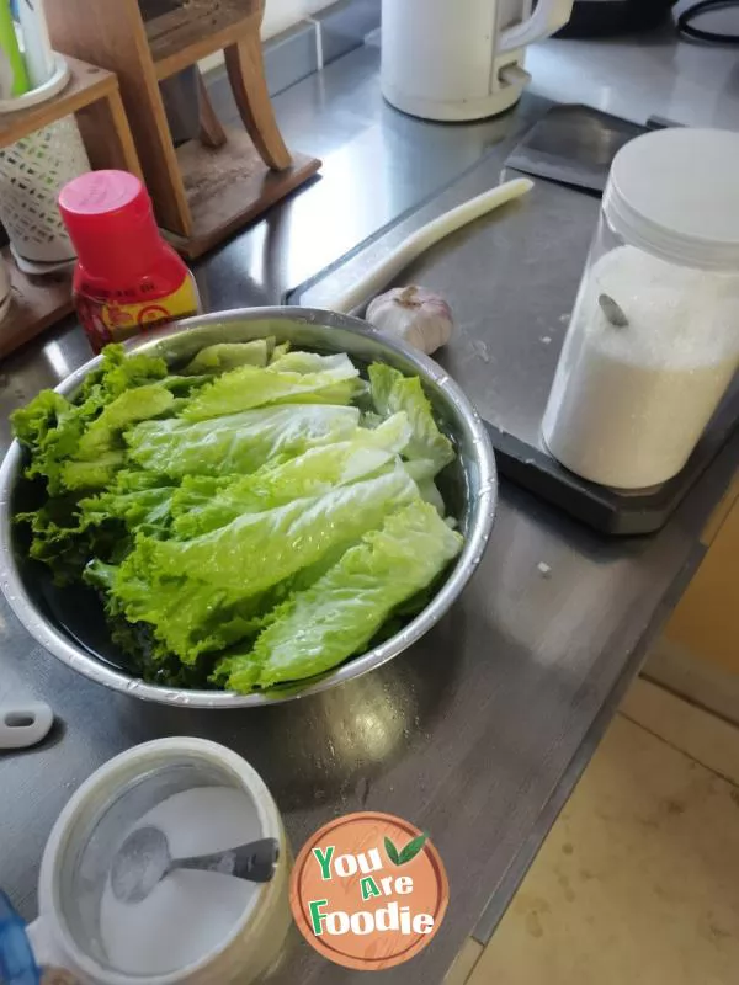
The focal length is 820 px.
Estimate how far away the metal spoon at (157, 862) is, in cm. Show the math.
Opposite edges: (110, 869), (278, 844)
True size across the view ≈ 10.0 cm
Size in the image = √((278 − 110)² + (869 − 844)²) = 170 px
Depth = focal length × true size ÷ size in the image = 820 × 10.0 ÷ 170 = 48.2 cm
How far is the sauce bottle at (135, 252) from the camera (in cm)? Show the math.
Opposite edges: (87, 173), (147, 329)
True size across the view ≈ 13.7 cm
Size in the image = √((147 − 87)² + (329 − 173)²) = 167 px
Depth = focal length × true size ÷ size in the image = 820 × 13.7 ÷ 167 = 67.3 cm
